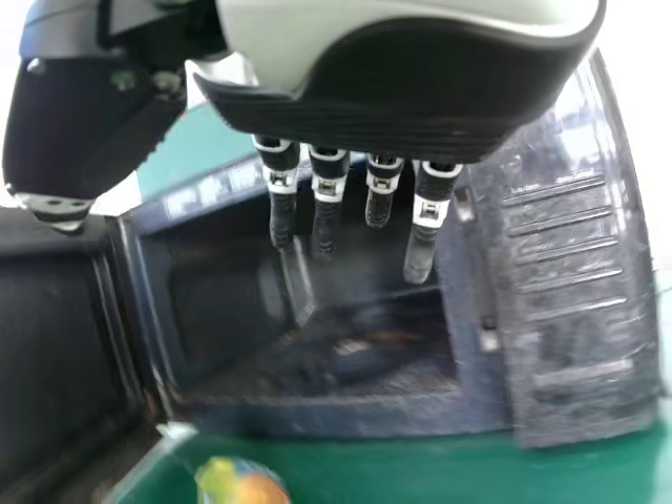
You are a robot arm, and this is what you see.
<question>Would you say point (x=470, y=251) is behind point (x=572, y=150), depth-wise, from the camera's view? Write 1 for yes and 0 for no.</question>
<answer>1</answer>
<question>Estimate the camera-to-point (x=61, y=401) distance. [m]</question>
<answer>0.27 m</answer>
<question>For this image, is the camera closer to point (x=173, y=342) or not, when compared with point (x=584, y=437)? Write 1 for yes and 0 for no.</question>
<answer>0</answer>
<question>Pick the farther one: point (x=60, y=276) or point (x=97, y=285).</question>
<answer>point (x=97, y=285)</answer>
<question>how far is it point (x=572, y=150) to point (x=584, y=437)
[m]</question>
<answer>0.19 m</answer>
